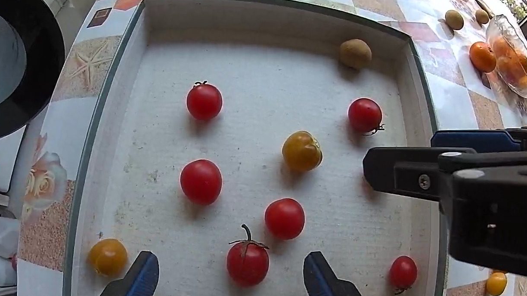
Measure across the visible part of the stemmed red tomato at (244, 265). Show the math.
Physical size ≈ 2.4 cm
Edge pixels: (235, 284), (258, 242)
Size in the image = √((258 - 235)² + (284 - 242)²) = 48 px
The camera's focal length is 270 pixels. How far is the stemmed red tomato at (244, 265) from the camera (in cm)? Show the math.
Distance from the camera = focal length · physical size / size in the image = 270 · 2.4 / 48 = 13.5 cm
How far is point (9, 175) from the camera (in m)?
0.673
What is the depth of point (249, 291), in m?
0.140
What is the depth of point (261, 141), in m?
0.159
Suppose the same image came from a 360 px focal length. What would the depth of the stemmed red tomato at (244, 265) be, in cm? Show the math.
Distance from the camera = focal length · physical size / size in the image = 360 · 2.4 / 48 = 18.0 cm
